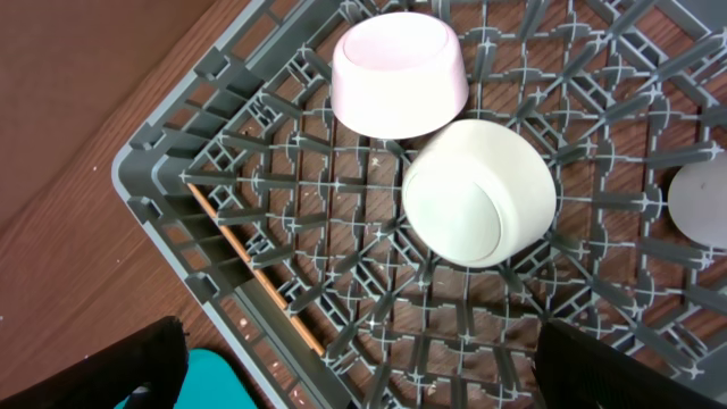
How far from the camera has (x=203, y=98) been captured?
14.26 inches

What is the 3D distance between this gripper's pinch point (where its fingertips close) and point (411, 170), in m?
0.21

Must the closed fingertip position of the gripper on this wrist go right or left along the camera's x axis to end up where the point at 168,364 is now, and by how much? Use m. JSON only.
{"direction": "left", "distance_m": 0.045}

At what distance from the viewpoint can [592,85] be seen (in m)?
0.33

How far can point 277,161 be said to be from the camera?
1.361 ft

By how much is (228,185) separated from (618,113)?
1.252 feet

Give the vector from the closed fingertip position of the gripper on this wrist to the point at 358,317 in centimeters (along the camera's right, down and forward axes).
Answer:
(-0.2, 8.6, 29.4)

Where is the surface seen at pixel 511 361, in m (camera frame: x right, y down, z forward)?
(0.138, 0.145, 0.334)

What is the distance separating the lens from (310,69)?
390mm

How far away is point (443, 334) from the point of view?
37.3 cm

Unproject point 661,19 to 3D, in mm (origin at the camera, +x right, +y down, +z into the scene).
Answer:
(269, -163, 326)

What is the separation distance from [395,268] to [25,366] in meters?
0.55

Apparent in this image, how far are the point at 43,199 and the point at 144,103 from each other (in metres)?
0.21

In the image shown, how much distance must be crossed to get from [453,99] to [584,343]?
0.24 meters

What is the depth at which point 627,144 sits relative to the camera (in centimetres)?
33.4

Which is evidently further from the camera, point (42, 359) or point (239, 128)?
point (42, 359)

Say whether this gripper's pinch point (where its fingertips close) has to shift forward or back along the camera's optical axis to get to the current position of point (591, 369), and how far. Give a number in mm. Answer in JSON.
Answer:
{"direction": "back", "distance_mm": 22}

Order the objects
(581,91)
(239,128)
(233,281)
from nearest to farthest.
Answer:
(581,91) < (233,281) < (239,128)

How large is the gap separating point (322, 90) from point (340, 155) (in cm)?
7.2

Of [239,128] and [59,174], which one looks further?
[59,174]

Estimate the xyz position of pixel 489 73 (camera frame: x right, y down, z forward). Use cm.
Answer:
(12.3, -12.4, 35.1)

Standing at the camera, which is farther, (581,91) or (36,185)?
(36,185)

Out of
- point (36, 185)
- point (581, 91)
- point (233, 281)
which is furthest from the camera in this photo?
point (36, 185)

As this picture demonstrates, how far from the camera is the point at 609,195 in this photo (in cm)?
31.1

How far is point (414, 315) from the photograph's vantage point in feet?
1.25

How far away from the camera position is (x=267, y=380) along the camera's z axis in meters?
0.32

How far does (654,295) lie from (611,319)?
1.72 inches
